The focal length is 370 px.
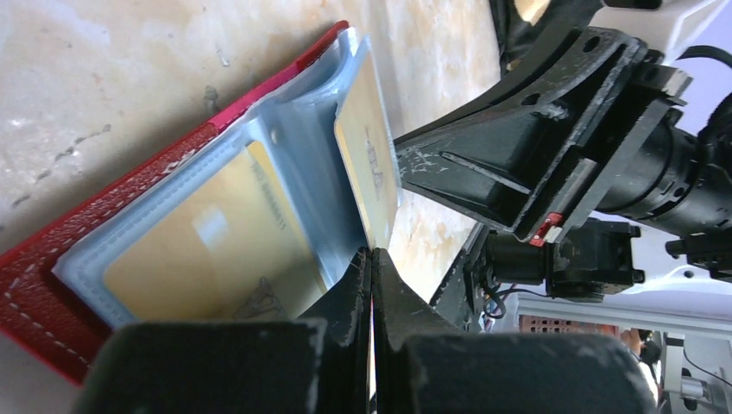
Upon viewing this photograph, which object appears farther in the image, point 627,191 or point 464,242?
point 464,242

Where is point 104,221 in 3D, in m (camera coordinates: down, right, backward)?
(0.003, -0.055, -0.076)

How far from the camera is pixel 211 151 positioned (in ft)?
0.296

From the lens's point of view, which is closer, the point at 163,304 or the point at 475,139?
the point at 163,304

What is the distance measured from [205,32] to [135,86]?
30 mm

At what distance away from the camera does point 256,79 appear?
5.03 inches

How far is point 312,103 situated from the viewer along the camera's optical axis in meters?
0.111

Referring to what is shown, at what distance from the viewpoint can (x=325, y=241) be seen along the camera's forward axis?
0.433ft

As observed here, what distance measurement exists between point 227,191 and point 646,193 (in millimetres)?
205

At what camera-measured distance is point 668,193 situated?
0.193m

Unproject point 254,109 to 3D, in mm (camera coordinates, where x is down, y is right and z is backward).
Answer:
(-28, -33, -105)

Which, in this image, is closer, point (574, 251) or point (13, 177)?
point (13, 177)

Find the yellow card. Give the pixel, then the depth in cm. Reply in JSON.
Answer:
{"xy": [367, 163], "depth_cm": 13.2}

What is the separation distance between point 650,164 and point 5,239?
239mm

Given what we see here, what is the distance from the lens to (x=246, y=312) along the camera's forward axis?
10.3 cm

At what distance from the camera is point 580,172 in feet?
0.563

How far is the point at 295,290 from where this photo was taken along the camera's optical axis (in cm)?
11.9

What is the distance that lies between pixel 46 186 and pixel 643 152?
0.743ft
